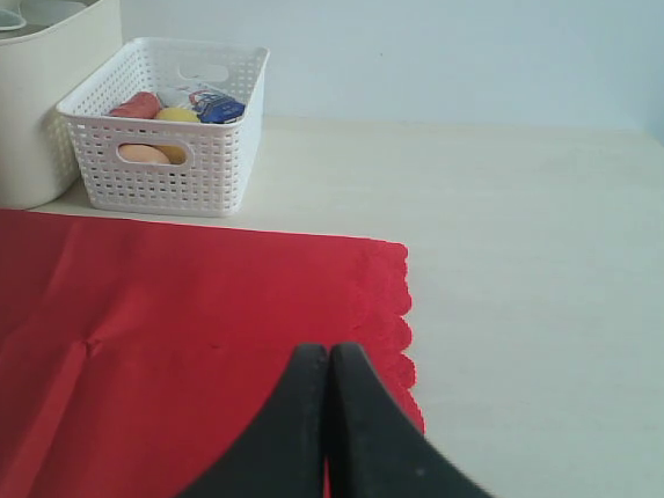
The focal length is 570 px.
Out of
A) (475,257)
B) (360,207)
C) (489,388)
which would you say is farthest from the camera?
(360,207)

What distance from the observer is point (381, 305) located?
396mm

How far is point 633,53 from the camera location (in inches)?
24.93

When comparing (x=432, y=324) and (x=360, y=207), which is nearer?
(x=432, y=324)

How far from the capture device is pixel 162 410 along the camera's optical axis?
31.5cm

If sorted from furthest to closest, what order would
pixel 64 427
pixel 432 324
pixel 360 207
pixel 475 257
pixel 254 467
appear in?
pixel 360 207 > pixel 475 257 > pixel 432 324 > pixel 64 427 > pixel 254 467

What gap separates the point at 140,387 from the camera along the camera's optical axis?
0.326 metres

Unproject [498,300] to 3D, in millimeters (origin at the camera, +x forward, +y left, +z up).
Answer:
(420, -121, -37)

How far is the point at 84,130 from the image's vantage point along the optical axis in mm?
433

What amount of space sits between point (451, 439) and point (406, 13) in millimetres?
454

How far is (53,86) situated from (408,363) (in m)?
0.341

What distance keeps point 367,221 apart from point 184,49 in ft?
0.942

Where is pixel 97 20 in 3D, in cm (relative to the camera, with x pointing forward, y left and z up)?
(49.9, 20.7, 20.2)

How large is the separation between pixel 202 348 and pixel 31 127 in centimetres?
23.3

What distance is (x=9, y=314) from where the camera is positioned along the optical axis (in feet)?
1.196

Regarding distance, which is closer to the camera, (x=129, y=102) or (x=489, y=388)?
(x=489, y=388)

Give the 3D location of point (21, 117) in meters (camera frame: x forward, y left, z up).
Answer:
(0.428, 0.234, 0.099)

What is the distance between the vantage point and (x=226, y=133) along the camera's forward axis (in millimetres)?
434

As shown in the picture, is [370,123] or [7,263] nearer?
[7,263]

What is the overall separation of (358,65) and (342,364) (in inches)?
22.82

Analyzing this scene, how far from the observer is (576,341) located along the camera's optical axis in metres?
0.393

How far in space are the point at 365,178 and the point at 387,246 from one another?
0.128 metres

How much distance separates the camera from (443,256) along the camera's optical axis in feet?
1.507
